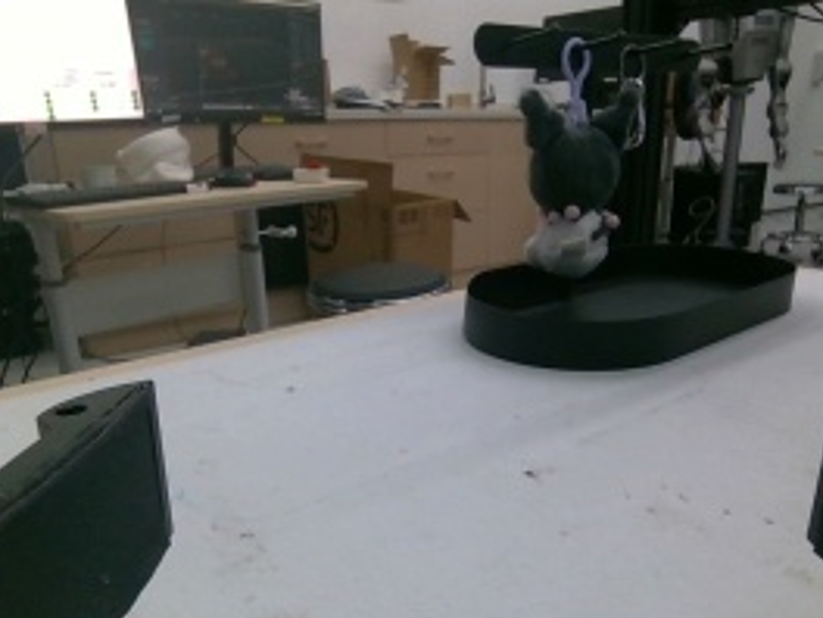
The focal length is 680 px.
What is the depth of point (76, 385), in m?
0.394
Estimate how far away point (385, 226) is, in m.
2.346
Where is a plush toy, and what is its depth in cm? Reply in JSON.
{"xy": [575, 148], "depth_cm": 46.5}
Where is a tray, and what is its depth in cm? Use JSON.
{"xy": [615, 323], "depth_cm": 38.6}
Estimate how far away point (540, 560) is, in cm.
22.6
